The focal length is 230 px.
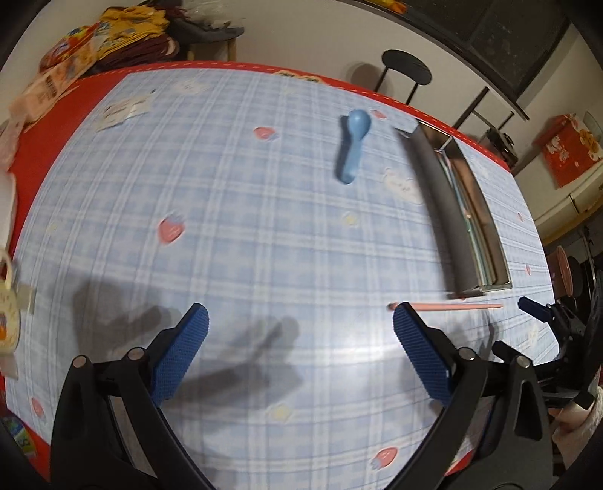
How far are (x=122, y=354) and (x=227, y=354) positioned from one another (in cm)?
9.1

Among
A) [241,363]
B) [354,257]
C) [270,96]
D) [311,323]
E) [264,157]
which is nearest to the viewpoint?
[241,363]

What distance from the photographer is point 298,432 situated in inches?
5.40

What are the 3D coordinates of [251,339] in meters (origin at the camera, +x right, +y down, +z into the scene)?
(-0.038, 0.074, 0.163)

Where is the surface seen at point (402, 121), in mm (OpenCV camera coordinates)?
(190, -227, 368)

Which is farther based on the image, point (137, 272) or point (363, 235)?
point (363, 235)

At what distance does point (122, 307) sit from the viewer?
0.468 ft

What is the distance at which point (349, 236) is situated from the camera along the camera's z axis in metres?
0.22

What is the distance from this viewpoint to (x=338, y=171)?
259 millimetres

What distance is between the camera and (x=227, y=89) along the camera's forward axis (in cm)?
28.8

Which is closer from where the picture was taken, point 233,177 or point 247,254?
point 247,254

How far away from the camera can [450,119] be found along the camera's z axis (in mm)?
1113

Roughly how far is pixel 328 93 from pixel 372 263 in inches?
12.04

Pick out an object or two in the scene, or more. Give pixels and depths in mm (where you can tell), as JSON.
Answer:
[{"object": "blue spoon", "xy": [352, 147], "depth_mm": 258}, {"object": "long steel utensil tray", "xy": [441, 203], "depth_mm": 272}, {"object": "black stool", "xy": [405, 69], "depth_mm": 736}, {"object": "table", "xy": [49, 124]}, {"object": "white cup", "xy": [7, 313]}, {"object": "single pink chopstick", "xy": [448, 306], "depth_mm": 220}]

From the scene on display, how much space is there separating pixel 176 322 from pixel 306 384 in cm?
11.2

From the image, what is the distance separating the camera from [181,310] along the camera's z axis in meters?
0.16

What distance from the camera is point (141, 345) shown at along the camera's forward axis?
136mm

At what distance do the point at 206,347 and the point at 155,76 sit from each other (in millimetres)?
443
